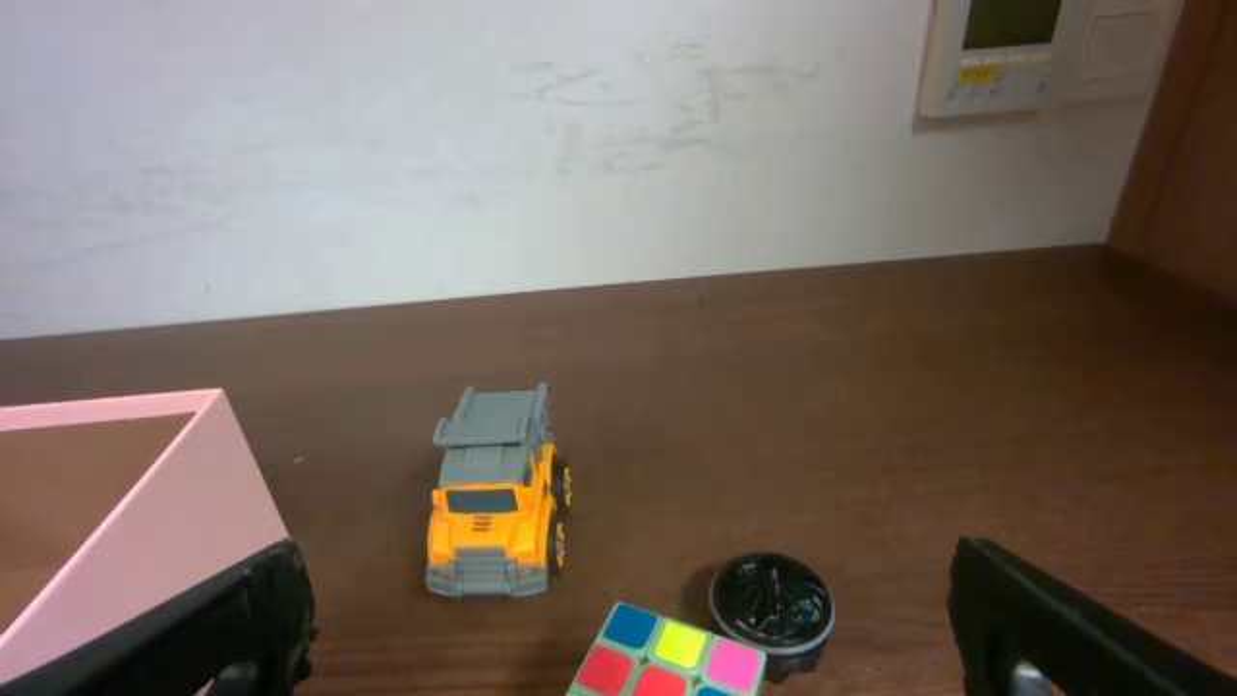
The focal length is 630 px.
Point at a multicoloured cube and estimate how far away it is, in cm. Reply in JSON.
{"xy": [654, 658], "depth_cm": 21.0}
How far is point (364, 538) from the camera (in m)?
0.344
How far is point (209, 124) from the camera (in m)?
0.536
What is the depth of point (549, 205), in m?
0.590
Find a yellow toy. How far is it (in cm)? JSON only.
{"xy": [495, 542], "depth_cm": 27.9}
